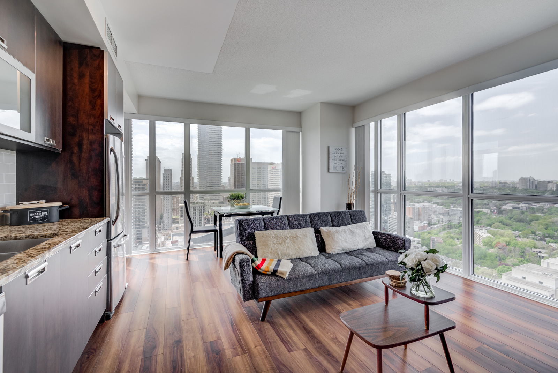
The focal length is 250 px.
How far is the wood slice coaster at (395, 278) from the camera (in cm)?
190.3
